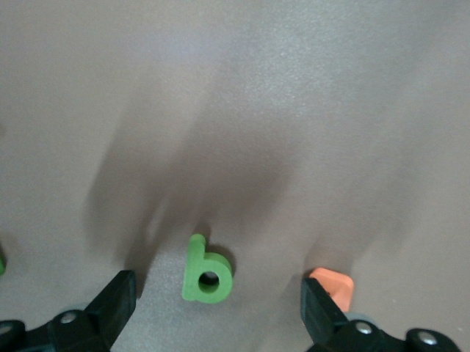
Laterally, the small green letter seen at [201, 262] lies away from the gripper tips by 0.3 inches left.
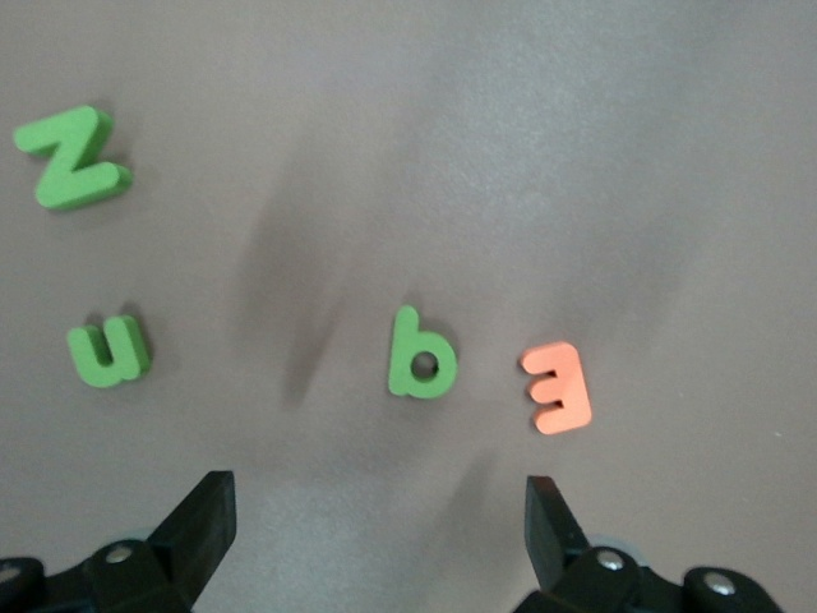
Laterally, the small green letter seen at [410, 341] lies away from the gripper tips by 0.4 inches right.
